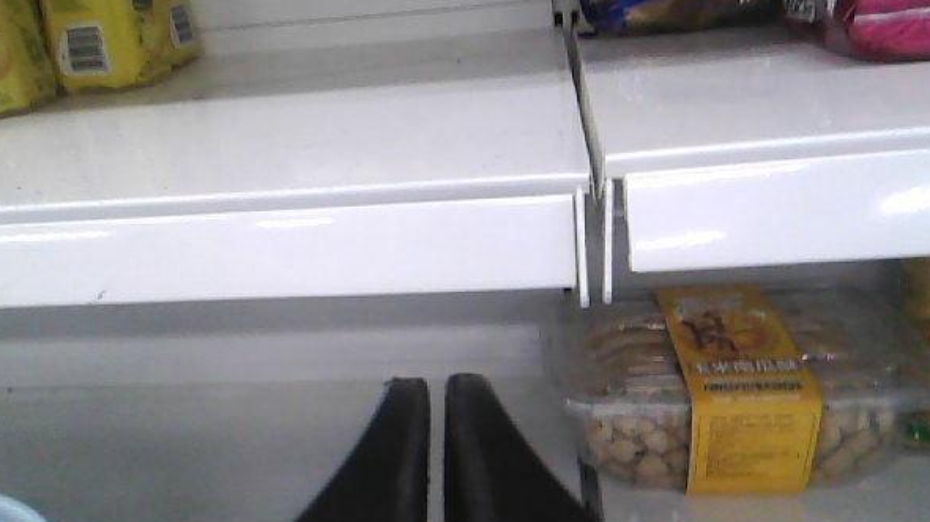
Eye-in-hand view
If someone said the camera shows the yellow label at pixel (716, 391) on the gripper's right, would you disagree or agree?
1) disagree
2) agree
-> 2
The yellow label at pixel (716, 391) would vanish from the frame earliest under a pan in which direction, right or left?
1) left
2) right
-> 1
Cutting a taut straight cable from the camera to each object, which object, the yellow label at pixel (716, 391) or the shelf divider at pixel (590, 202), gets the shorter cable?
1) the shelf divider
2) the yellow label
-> 1
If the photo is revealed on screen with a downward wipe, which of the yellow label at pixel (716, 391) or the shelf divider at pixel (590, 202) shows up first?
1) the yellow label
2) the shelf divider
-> 2
